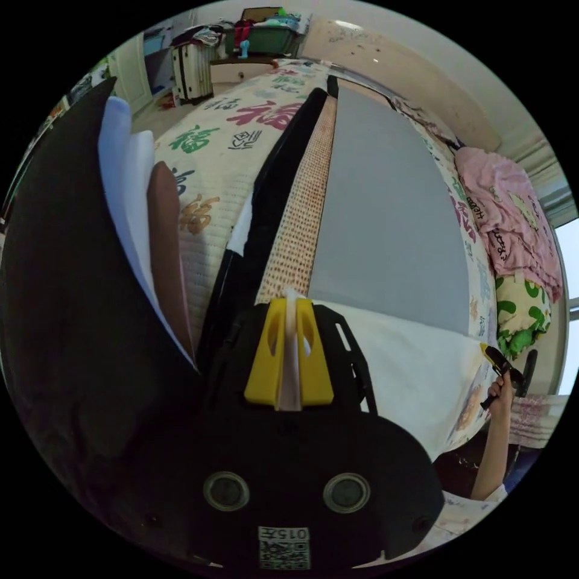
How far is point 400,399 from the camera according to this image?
27.5cm

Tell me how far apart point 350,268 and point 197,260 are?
0.268 meters

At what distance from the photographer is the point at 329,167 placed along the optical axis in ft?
1.091

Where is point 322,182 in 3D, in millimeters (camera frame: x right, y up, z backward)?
(68, 250, -322)

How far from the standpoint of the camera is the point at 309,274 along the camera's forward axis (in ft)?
0.939

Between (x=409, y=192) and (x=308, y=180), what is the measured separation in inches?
12.81

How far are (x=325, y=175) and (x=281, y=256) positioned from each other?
0.234 meters

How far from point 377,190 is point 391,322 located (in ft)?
1.038

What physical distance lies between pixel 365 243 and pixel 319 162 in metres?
0.233

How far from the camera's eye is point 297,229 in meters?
0.290

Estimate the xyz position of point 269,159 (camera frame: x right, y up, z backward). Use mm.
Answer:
(-46, 291, -292)

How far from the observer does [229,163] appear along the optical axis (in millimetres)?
288

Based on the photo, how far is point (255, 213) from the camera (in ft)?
0.898

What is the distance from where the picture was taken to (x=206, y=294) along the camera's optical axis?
0.250m

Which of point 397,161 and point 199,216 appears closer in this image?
point 199,216

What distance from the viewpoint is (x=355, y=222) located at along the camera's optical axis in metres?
0.312

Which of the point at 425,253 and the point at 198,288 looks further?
the point at 425,253

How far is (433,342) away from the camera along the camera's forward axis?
30.7 centimetres

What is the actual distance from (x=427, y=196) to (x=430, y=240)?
196mm

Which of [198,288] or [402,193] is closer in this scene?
[198,288]

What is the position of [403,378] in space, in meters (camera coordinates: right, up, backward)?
(0.232, -0.172, -0.281)
